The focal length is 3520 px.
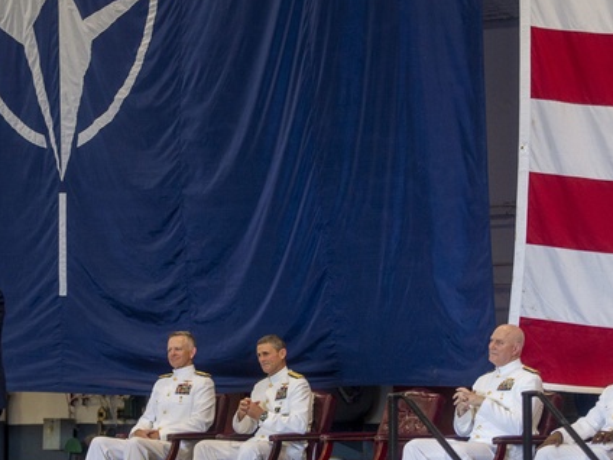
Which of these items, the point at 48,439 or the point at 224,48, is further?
the point at 48,439

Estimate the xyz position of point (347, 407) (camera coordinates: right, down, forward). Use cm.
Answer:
(22, 96, 1912)

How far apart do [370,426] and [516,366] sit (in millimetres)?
3395

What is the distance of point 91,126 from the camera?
19951mm

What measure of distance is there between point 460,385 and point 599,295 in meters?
1.15

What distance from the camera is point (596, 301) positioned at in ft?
52.3

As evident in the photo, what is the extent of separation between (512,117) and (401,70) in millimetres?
1389

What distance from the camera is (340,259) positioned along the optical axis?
17628 mm

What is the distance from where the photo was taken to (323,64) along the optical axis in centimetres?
1790

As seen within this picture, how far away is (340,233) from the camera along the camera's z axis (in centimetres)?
1766

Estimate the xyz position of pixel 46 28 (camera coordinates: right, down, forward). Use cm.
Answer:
(-151, -118, 2048)

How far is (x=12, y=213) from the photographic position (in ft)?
67.6

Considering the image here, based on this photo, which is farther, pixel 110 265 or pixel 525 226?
pixel 110 265

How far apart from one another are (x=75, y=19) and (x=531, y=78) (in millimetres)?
4590

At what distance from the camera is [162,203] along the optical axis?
19.2 meters

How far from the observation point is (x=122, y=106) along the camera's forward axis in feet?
64.6

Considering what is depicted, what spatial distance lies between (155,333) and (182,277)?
1.40ft

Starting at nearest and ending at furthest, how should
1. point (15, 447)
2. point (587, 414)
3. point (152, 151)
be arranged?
point (587, 414), point (152, 151), point (15, 447)

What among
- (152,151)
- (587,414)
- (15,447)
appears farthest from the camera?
(15,447)

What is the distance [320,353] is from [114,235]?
91.2 inches

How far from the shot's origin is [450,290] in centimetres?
1687

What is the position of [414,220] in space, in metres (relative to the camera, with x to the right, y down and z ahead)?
(0.53, -0.05, 17.22)
